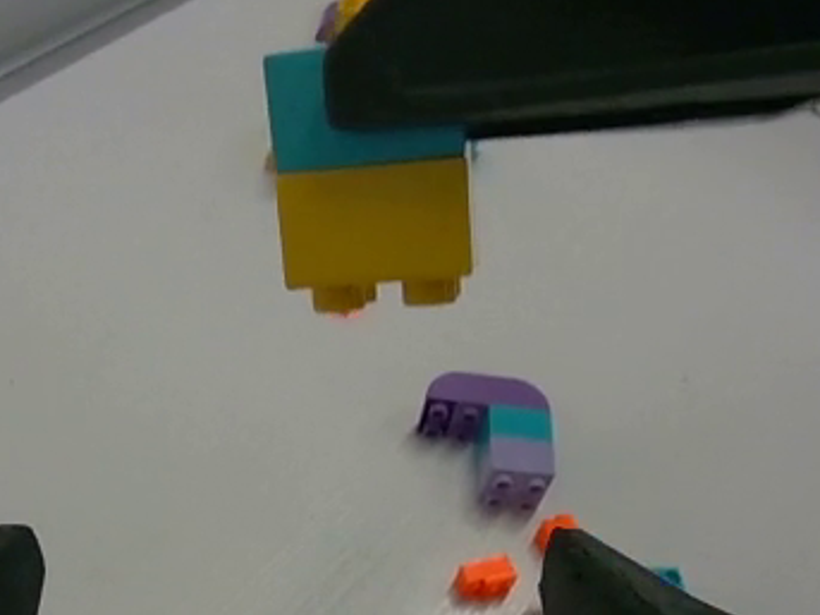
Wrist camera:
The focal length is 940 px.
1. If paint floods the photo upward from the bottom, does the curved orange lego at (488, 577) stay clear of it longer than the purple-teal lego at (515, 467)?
no
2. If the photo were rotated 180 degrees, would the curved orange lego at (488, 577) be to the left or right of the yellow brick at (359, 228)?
left
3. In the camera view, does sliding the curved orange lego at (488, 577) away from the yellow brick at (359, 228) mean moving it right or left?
right
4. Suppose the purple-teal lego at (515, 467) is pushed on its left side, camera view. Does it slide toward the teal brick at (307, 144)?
no
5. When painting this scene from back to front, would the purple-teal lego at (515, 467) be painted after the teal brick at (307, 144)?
no
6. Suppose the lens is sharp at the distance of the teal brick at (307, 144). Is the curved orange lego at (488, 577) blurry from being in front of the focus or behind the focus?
behind the focus
